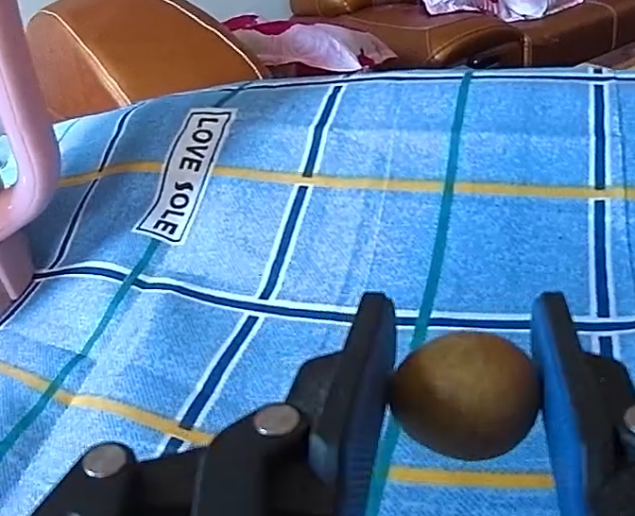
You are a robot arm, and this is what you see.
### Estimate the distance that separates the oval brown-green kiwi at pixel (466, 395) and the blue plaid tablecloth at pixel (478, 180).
20.7 cm

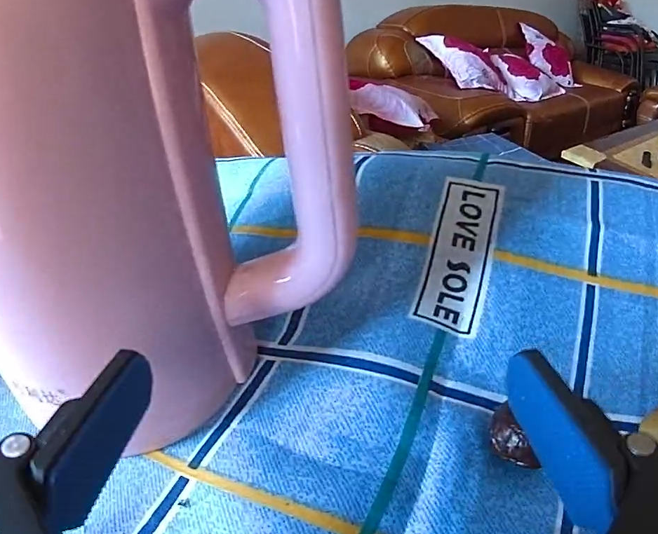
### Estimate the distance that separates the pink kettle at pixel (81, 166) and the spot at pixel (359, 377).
14.5 cm

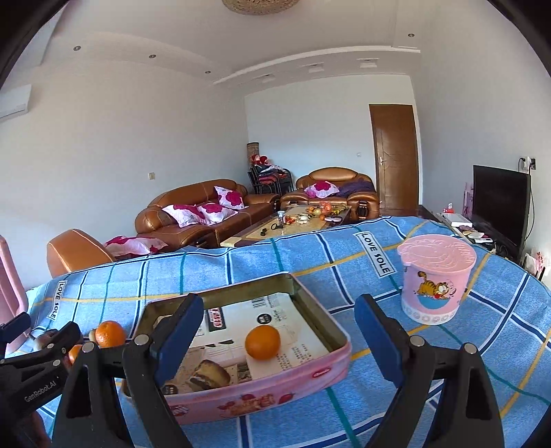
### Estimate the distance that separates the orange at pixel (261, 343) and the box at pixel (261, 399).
6.1 cm

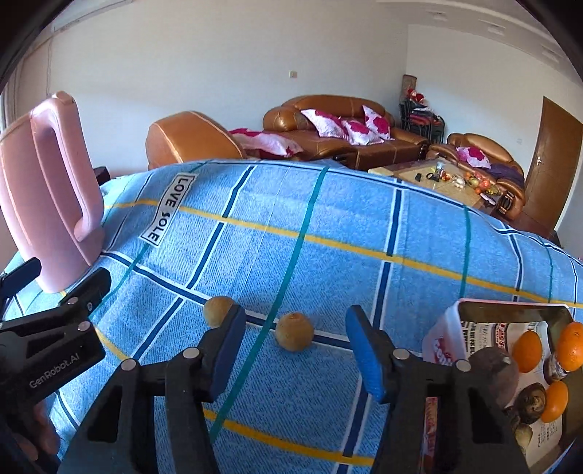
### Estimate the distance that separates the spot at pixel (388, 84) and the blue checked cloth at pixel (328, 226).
401.3 cm

